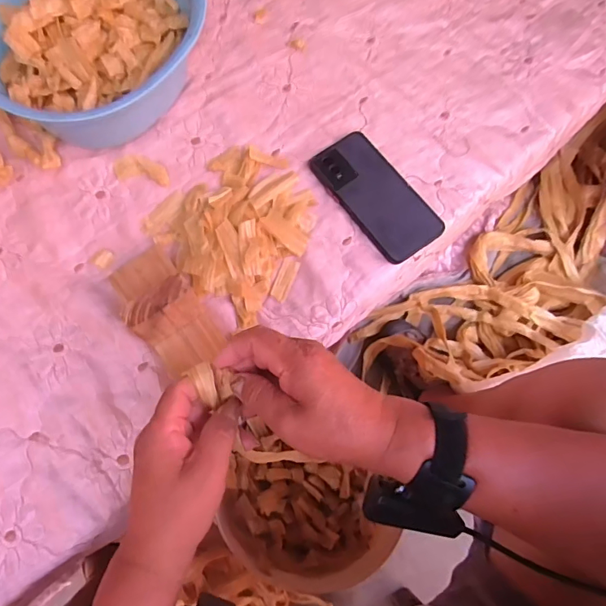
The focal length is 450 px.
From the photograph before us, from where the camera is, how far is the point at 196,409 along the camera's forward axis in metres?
0.344

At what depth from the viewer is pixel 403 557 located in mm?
770

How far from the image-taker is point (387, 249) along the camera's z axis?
526 millimetres

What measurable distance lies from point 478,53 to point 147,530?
0.676m

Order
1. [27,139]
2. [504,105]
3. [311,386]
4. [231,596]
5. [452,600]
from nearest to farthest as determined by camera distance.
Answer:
[311,386] < [452,600] < [27,139] < [504,105] < [231,596]

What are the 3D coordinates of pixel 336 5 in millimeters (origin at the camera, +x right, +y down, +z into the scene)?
(41, -391, 631)

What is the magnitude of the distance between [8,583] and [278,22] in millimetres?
722

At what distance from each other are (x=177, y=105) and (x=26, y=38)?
0.170 m

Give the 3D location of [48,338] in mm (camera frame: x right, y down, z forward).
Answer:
(-282, 40, 473)

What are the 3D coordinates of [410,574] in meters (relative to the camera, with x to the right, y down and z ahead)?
(0.185, 0.473, 0.763)

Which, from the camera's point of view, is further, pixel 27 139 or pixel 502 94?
pixel 502 94

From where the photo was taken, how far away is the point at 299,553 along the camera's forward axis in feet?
1.983

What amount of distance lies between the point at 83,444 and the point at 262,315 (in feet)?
0.760

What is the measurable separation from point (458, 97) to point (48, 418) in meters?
0.620

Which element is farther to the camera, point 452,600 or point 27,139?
point 27,139

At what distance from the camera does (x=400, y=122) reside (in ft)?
1.916

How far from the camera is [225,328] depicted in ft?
1.625

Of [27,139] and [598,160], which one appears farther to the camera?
[598,160]

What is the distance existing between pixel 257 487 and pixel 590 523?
39.6cm

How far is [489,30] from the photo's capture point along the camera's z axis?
643 mm

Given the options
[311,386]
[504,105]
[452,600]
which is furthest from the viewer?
[504,105]

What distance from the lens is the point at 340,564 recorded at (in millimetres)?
581

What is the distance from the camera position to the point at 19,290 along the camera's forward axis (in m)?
0.485
